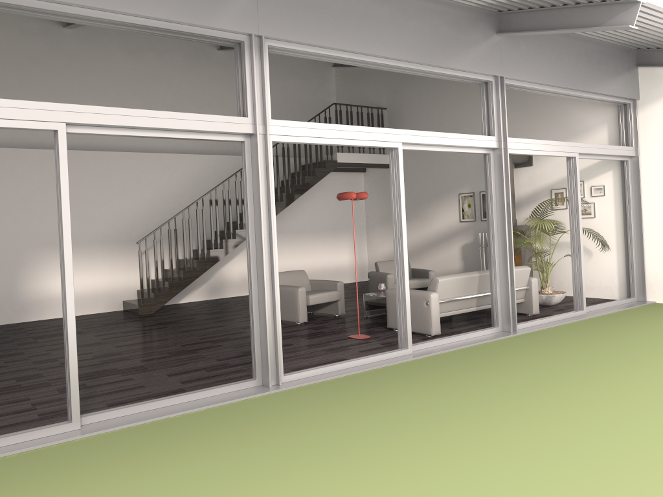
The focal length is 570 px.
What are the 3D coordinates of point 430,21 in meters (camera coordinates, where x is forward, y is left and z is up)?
(6.18, -1.07, 2.20)

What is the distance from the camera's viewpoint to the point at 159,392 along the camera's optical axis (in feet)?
16.5

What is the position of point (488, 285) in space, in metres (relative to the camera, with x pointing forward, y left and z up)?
(7.46, -2.04, -0.76)

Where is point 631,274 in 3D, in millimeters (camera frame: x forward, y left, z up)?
(8746, -4575, -738)

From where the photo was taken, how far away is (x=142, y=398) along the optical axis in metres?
4.87

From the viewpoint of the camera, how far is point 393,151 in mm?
6000

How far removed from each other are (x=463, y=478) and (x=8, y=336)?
7.72 meters

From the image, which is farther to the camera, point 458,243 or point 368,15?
point 458,243

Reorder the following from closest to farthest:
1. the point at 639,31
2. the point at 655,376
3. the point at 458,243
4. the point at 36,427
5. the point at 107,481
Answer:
the point at 107,481 → the point at 36,427 → the point at 655,376 → the point at 639,31 → the point at 458,243

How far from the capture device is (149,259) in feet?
36.6

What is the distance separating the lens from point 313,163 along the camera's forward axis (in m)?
12.8

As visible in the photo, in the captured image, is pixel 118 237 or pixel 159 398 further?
pixel 118 237

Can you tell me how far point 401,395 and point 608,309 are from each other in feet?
16.0

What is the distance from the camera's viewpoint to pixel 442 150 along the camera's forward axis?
6.41 m

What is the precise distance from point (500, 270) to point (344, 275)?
7167 mm

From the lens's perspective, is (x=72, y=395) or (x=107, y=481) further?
(x=72, y=395)

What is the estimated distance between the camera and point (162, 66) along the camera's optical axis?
40.8 ft

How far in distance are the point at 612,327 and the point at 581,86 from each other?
3.25 metres

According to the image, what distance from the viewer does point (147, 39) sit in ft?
40.3

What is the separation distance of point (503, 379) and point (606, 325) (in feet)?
9.34

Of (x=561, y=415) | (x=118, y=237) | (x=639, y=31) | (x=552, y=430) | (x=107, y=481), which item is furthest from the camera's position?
(x=118, y=237)

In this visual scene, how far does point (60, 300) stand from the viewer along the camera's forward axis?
10223 mm

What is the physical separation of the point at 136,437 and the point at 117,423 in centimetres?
33
